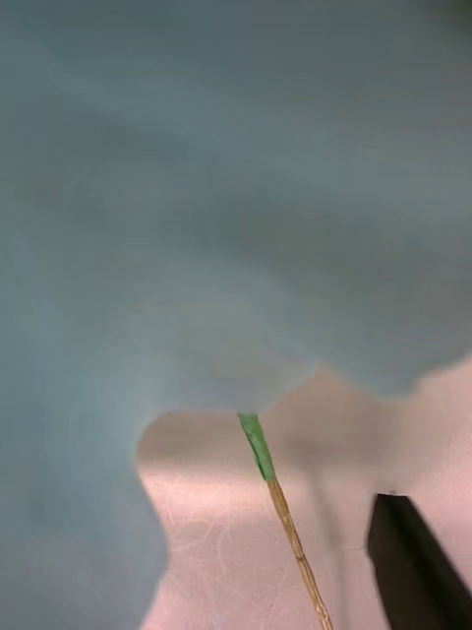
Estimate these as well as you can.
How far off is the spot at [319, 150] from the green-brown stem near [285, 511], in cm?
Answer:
10.3 cm
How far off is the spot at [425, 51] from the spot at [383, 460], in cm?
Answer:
10.6 cm
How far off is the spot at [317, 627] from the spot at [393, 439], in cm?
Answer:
7.0 cm
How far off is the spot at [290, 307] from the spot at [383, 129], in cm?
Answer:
5.1 cm
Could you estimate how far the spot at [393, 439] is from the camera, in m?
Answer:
0.110 m
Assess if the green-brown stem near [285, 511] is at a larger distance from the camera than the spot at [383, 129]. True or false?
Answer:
true
